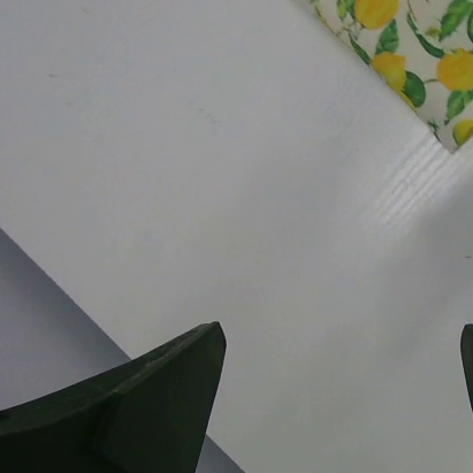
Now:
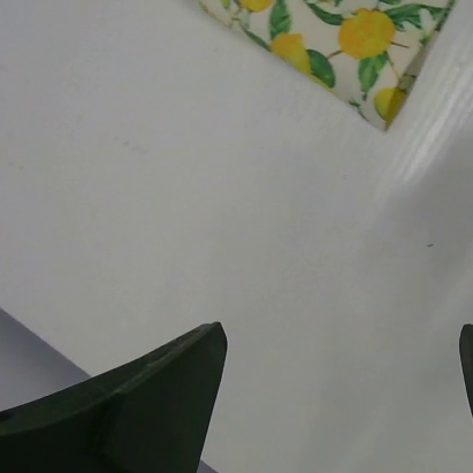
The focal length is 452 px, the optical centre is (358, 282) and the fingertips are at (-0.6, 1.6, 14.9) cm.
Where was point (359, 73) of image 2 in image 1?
[449, 101]
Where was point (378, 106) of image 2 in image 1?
[456, 132]
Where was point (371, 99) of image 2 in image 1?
[452, 125]
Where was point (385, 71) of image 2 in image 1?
[471, 105]
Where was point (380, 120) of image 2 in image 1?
[453, 143]
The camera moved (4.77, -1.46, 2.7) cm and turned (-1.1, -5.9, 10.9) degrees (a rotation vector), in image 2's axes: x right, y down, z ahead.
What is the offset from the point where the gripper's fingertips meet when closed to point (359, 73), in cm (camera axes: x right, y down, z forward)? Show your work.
Same point in image 1: (449, 101)
Lens distortion: small
Without the rotation = (449, 101) rotated by (1.1, 5.9, -10.9) degrees = (461, 68)
Parallax in x = 461 - 359 = 102 px
Pixels from centre = 461 - 358 = 103 px
Depth = (focal length * move right - pixels from centre * move ahead) / parallax = (452 * 4.77 - 103 * 2.7) / 102 = (2156.04 - 278.1) / 102 = 1877.94 / 102 = 18.4 cm
Right of the camera = (x - centre x) * depth / focal length = (359 - 358) * 18.4 / 452 = 0.0 cm
Down from the camera = (y - centre y) * depth / focal length = (73 - 282) * 18.4 / 452 = -8.5 cm
From the fingertips = (right, down, depth) - fingertips = (0.0, -8.5, 18.4) - (-0.6, 1.6, 14.9) = (0.6, -10.1, 3.5) cm
Would the fingertips close on that exact spot? no
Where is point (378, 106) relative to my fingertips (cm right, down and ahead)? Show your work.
Same point in image 1: (456, 132)
Lens distortion: small
Without the rotation = (456, 132) rotated by (1.1, 5.9, -10.9) degrees = (474, 98)
Parallax in x = 474 - 378 = 96 px
Pixels from centre = 474 - 358 = 116 px
Depth = (focal length * move right - pixels from centre * move ahead) / parallax = (452 * 4.77 - 116 * 2.7) / 96 = (2156.04 - 313.2) / 96 = 1842.84 / 96 = 19.2 cm
Right of the camera = (x - centre x) * depth / focal length = (378 - 358) * 19.2 / 452 = 0.8 cm
Down from the camera = (y - centre y) * depth / focal length = (106 - 282) * 19.2 / 452 = -7.5 cm
From the fingertips = (right, down, depth) - fingertips = (0.8, -7.5, 19.2) - (-0.6, 1.6, 14.9) = (1.4, -9.1, 4.3) cm
Would the fingertips close on that exact spot? no
